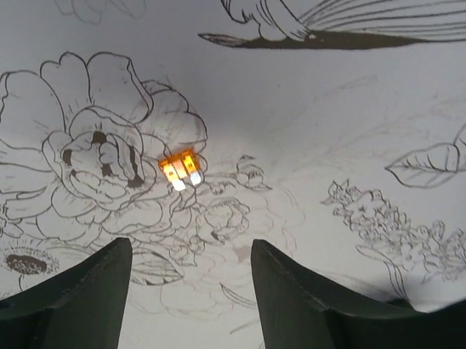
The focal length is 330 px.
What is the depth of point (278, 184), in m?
0.179
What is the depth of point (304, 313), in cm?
7.7
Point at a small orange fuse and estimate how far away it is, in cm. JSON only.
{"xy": [181, 166], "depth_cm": 16.6}
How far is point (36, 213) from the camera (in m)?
0.180
